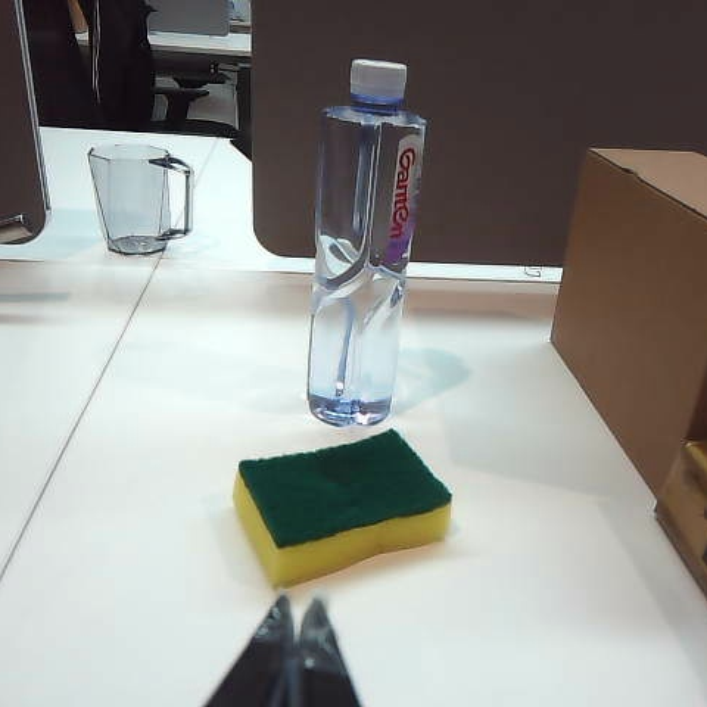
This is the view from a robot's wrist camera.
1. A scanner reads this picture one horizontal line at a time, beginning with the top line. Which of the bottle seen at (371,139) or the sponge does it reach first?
the bottle
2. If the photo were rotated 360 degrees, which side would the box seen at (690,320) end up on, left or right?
right
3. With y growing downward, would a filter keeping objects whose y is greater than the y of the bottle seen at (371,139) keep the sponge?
yes
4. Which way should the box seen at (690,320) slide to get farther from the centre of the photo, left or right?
right
